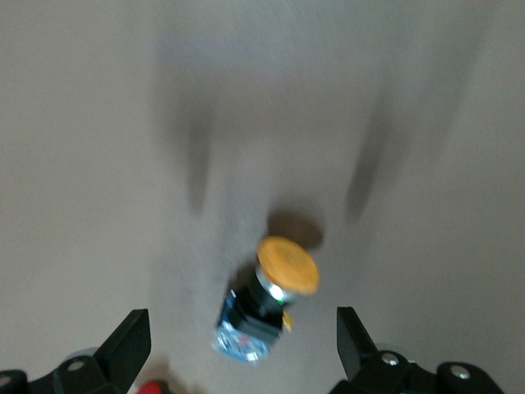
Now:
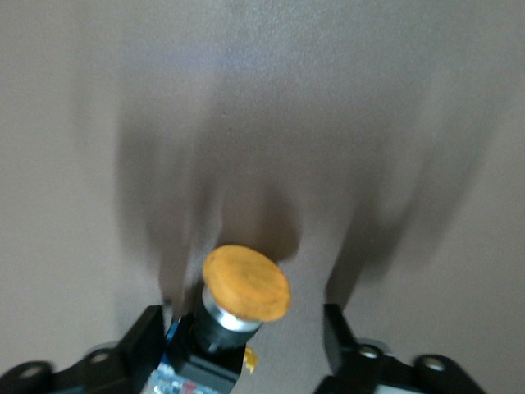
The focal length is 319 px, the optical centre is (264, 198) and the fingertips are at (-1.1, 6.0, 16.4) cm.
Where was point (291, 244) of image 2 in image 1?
[317, 236]
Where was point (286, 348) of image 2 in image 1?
[315, 316]
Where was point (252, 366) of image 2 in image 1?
[289, 328]
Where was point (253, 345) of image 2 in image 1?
[290, 313]
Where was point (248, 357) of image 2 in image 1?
[287, 320]
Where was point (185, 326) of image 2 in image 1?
[239, 295]
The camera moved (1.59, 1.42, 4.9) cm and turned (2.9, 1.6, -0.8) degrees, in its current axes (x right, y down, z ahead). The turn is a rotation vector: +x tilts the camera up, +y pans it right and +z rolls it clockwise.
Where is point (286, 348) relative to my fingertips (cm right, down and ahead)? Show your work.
Same point in image 1: (315, 316)
Lens distortion: small
With the camera's turn undone = (315, 316) rotated by (-2.9, -1.6, 0.8) degrees = (305, 335)
Parallax in x = 305 − 286 = 19 px
Pixels from centre = 305 − 264 = 41 px
Depth = (focal length × move right − pixels from centre × move ahead) / parallax = (319 × 1.59 − 41 × 4.9) / 19 = (507.21 − 200.9) / 19 = 306.31 / 19 = 16.1 cm
Right of the camera = (x − centre x) × depth / focal length = (286 − 264) × 16.1 / 319 = 1.1 cm
Down from the camera = (y − centre y) × depth / focal length = (348 − 198) × 16.1 / 319 = 7.6 cm
Offset = (right, down, depth) − fingertips = (1.1, 7.6, 16.1) − (-1.1, 6.0, 16.4) = (2.2, 1.6, -0.3) cm
If I closed now, would that point be between the fingertips? maybe
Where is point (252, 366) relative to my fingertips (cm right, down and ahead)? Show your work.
Same point in image 1: (289, 328)
Lens distortion: small
With the camera's turn undone = (289, 328) rotated by (-2.9, -1.6, 0.8) degrees = (279, 347)
Parallax in x = 279 − 252 = 27 px
Pixels from centre = 279 − 264 = 15 px
Depth = (focal length × move right − pixels from centre × move ahead) / parallax = (319 × 1.59 − 15 × 4.9) / 27 = (507.21 − 73.5) / 27 = 433.71 / 27 = 16.1 cm
Right of the camera = (x − centre x) × depth / focal length = (252 − 264) × 16.1 / 319 = -0.6 cm
Down from the camera = (y − centre y) × depth / focal length = (366 − 198) × 16.1 / 319 = 8.5 cm
Offset = (right, down, depth) − fingertips = (-0.6, 8.5, 16.1) − (-1.1, 6.0, 16.4) = (0.5, 2.5, -0.3) cm
If I closed now, would that point be between the fingertips? no
